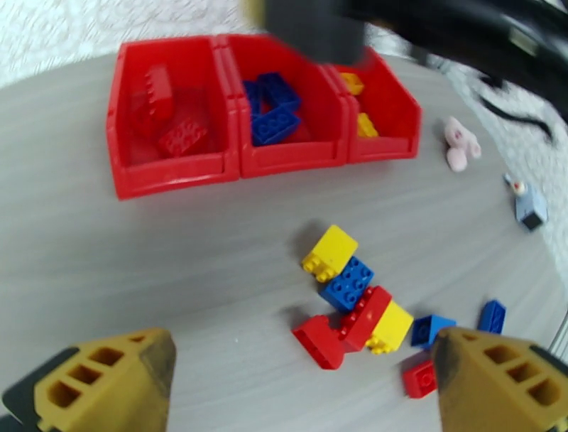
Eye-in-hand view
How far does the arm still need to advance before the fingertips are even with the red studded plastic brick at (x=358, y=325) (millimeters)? 106 millimeters
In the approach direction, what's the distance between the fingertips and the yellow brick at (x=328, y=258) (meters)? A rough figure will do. 0.15 meters
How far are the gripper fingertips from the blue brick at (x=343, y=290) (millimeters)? 179 millimeters
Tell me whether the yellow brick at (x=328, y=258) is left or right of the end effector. right
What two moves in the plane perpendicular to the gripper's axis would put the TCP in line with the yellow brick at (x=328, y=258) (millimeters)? right 26 millimeters, then down 76 millimeters
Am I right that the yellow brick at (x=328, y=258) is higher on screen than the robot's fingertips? yes
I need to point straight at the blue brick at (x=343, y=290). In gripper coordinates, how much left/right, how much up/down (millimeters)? right 41 millimeters, then down 104 millimeters
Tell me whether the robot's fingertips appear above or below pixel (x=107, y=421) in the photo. above
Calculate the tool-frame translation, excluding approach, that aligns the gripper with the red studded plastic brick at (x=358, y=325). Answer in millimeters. right 51 millimeters, then down 115 millimeters
